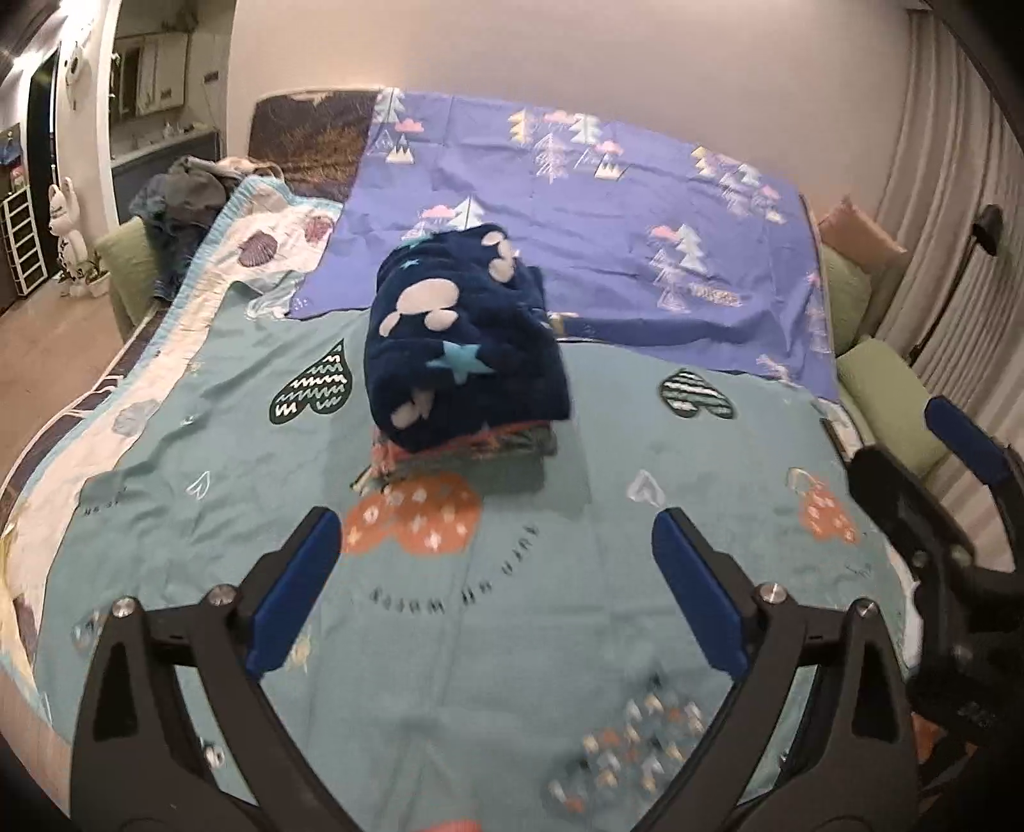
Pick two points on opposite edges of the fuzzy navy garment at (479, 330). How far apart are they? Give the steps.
Physical size ≈ 17.8 cm
Opposite edges: (365, 356), (546, 316)
Size in the image = √((546 − 365)² + (356 − 316)²) = 185 px
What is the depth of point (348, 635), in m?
0.267
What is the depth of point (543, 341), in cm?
36.0
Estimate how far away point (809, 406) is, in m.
0.632
